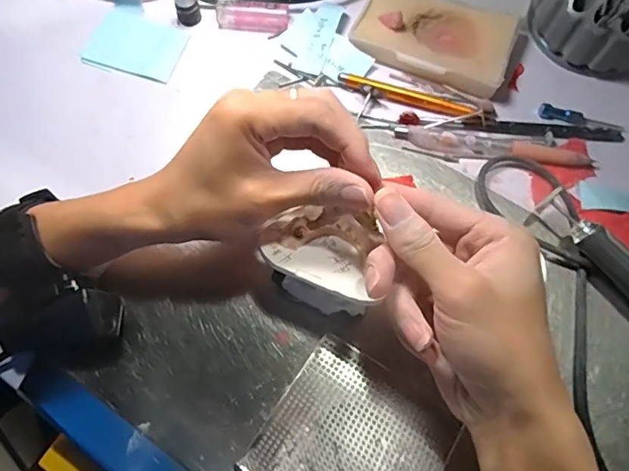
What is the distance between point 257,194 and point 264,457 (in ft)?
0.458

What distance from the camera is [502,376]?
0.231 m

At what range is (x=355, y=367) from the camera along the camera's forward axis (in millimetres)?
322

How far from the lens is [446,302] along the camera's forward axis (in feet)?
0.774

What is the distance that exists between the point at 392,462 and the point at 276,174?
0.580 ft

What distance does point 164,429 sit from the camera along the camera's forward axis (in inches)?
12.33

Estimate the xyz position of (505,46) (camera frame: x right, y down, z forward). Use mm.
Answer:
(143, -142, 383)

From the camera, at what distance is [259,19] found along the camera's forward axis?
40.7cm

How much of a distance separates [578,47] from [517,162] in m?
0.097

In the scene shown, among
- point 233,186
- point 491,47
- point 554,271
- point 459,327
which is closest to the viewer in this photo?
point 459,327

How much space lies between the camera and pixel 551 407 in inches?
8.90

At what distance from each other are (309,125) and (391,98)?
15.8 centimetres

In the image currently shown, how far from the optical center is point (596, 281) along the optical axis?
0.343 meters

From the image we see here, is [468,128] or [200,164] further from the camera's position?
[468,128]

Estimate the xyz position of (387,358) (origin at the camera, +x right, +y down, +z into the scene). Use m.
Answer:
(0.047, 0.080, 0.332)

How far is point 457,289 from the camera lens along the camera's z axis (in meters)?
0.235

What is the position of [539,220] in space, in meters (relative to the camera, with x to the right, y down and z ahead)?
(0.156, -0.011, 0.362)

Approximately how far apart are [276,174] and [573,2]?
265 mm

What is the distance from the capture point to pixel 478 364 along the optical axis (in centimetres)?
23.4

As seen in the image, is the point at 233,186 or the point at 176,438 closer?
the point at 233,186

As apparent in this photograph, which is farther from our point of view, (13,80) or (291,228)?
(13,80)

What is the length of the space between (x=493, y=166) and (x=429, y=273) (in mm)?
165

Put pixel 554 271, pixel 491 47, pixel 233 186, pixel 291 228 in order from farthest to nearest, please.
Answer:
pixel 491 47
pixel 554 271
pixel 291 228
pixel 233 186
